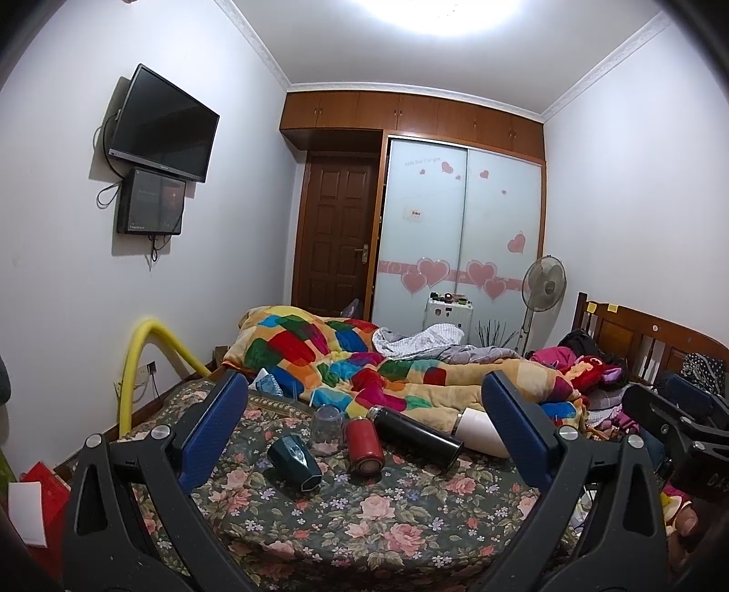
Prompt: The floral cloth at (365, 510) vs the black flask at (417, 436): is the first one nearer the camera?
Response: yes

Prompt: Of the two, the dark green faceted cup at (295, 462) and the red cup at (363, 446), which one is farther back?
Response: The red cup is farther.

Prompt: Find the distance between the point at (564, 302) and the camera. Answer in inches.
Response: It's 68.2 in away.

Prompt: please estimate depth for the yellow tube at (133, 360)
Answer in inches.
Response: It's roughly 35.9 in from the lens.

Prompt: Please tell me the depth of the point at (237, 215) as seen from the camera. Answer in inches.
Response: The point at (237, 215) sits about 72.9 in away.

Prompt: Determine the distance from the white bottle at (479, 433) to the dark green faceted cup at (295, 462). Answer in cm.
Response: Around 33.7 cm, point to point.

